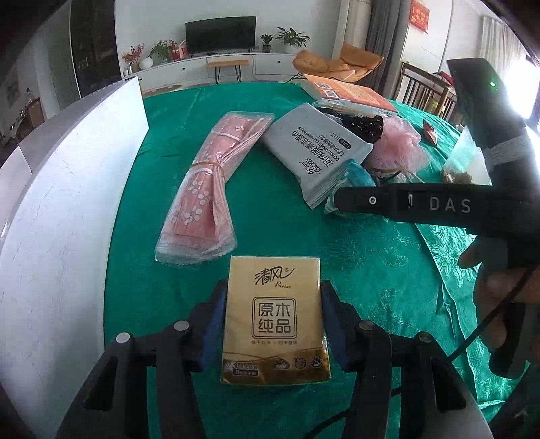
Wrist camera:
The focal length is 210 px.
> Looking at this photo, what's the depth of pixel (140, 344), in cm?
6.3 centimeters
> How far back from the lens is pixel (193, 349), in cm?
6.4 centimeters
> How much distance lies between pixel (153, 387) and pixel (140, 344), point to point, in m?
0.062 meters
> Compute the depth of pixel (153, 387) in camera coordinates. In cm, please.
8.8 centimeters
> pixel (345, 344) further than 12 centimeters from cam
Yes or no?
no
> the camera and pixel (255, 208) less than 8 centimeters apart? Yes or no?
no
